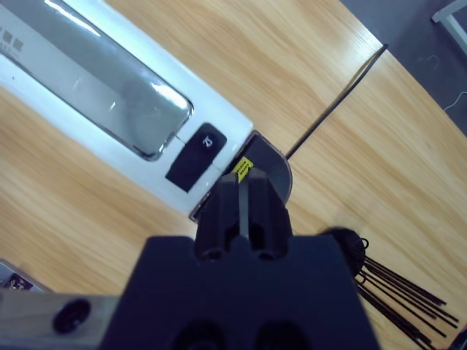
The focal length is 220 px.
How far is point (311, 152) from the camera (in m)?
0.388
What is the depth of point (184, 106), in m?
0.145
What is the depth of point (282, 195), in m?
0.213
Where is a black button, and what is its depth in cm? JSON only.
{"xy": [205, 145], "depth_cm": 14.7}
